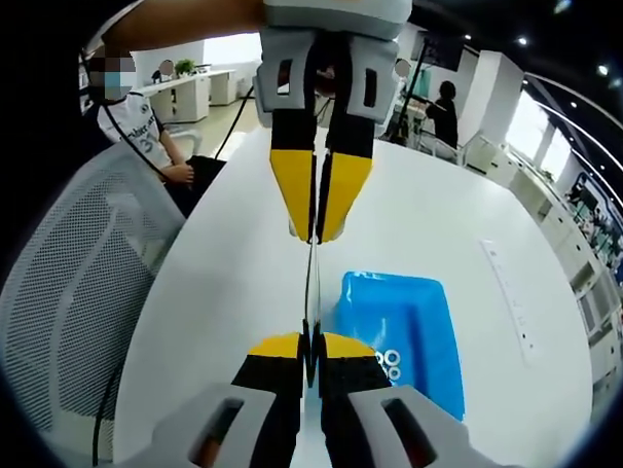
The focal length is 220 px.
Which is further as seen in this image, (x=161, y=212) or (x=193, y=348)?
(x=161, y=212)

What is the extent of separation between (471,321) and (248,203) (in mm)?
399

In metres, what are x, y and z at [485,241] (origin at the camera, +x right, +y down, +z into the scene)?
(0.397, 0.016, 0.378)

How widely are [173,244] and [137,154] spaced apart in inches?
5.44

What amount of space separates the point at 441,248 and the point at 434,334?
19.3cm

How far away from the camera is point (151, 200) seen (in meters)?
0.239

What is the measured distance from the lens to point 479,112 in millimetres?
2524

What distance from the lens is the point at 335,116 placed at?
100mm

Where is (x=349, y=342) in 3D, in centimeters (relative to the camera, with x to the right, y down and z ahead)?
(1.8, 5.1, 9.2)

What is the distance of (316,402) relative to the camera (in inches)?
6.29

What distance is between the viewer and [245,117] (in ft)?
9.345

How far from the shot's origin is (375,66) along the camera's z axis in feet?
0.297

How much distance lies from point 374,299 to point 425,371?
10.8 cm

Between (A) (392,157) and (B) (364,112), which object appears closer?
(B) (364,112)

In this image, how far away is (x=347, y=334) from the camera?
6.80 inches

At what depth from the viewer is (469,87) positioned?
2632 mm

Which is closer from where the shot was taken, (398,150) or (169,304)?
(169,304)

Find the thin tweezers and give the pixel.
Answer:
(313, 287)
